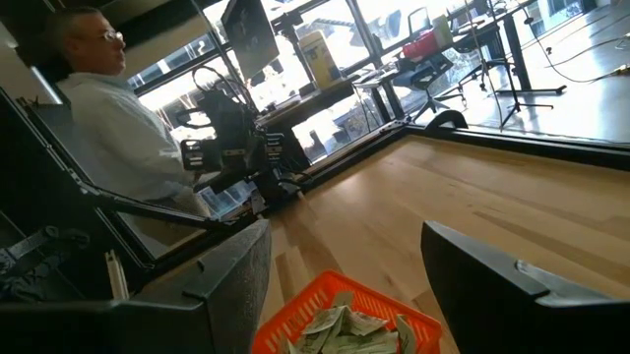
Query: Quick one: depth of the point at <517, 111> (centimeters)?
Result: approximately 235.5 centimeters
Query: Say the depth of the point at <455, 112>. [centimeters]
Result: approximately 67.0 centimeters
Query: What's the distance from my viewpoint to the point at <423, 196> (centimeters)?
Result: approximately 49.7 centimeters
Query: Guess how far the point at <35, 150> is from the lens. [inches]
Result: approximately 23.6 inches
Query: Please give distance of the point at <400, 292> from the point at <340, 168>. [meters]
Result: approximately 0.451 meters
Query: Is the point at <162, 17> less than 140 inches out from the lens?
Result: yes
